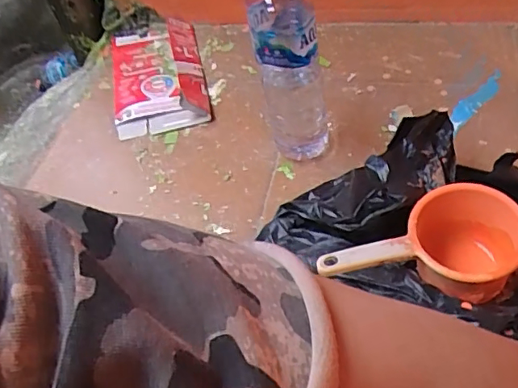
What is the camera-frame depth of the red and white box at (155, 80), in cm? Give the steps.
Edge pixels: (168, 19), (192, 126)
Physical span parallel to the image plane: about 20.3 cm
Span in the image = sqrt((192 - 168)^2 + (126 - 19)^2) = 110 px
Focal length: about 530 px
Distance from the camera = focal length * physical span / span in the image = 530 * 20.3 / 110 = 97.8 cm
